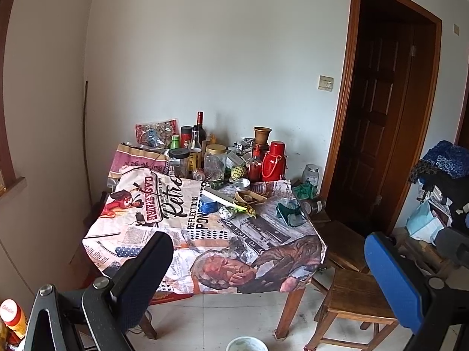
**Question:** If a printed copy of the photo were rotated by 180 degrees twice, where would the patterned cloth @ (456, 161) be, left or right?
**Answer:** right

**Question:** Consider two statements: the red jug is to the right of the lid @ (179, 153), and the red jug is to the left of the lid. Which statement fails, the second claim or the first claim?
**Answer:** the second claim

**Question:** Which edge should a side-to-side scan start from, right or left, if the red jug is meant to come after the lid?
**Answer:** left

